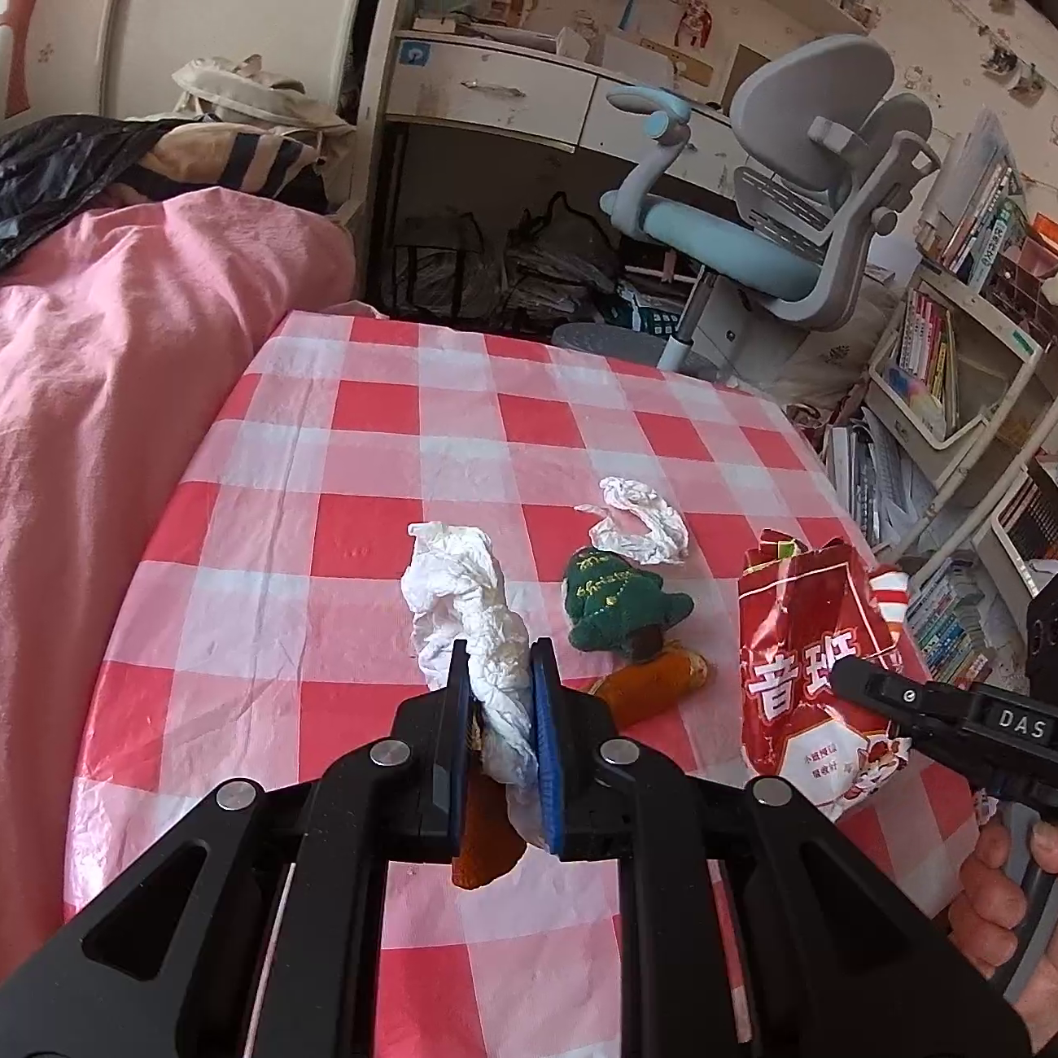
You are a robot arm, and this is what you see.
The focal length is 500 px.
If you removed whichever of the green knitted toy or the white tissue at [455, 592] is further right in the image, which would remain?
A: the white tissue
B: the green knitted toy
A: the white tissue
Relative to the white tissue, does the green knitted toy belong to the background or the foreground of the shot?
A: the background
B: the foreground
A: the background
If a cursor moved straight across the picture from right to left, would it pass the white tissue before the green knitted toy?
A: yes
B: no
B: no
